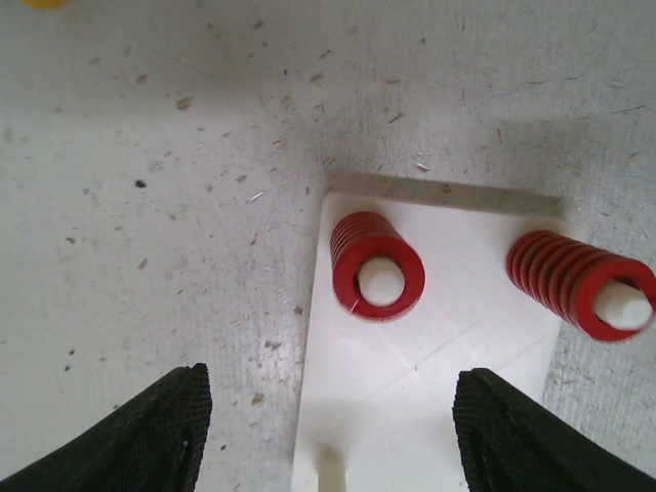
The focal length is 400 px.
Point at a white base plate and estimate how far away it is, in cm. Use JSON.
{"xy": [379, 381], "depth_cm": 19.6}
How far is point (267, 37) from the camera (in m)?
0.168
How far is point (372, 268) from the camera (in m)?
0.123
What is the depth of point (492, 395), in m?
0.079
